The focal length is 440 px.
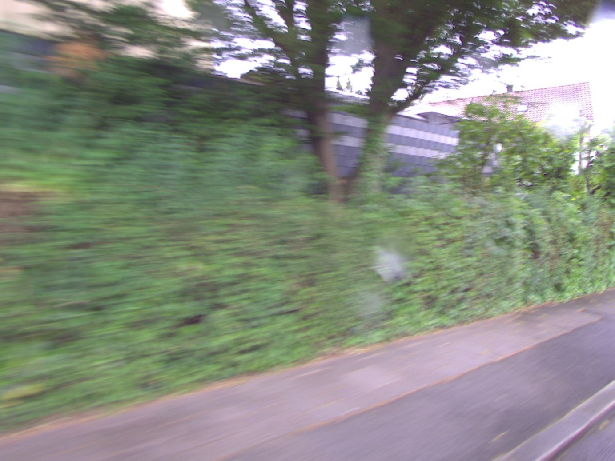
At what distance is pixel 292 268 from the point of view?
4.16 meters

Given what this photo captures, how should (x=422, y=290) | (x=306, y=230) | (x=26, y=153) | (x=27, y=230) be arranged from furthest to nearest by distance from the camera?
(x=422, y=290), (x=306, y=230), (x=27, y=230), (x=26, y=153)

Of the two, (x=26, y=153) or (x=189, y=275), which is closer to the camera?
(x=26, y=153)

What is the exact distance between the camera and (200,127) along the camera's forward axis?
505 cm

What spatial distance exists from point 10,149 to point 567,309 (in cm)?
783

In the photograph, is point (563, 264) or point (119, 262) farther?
point (563, 264)

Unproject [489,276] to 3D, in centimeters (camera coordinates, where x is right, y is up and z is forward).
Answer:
(268, -65, 635)

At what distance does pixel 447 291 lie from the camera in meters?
5.93

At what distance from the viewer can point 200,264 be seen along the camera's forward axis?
3745 mm

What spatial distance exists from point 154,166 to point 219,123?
1568mm

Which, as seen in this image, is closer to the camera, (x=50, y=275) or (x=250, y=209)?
(x=50, y=275)

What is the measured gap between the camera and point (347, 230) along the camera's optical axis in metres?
4.57

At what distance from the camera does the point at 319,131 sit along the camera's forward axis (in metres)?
6.09

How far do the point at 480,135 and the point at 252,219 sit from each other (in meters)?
6.45

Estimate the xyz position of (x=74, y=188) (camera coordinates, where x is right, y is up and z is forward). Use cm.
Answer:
(-167, 29, 331)

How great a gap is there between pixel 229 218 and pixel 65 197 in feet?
3.92

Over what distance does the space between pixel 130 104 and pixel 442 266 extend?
13.2ft

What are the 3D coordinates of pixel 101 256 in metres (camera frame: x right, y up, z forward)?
(-1.47, -0.18, 3.28)

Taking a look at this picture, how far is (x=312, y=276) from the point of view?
434cm

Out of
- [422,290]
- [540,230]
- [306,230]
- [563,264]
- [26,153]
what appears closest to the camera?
[26,153]

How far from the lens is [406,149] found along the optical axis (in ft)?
33.4

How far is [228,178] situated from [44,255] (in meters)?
1.71

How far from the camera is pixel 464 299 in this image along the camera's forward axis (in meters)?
6.32
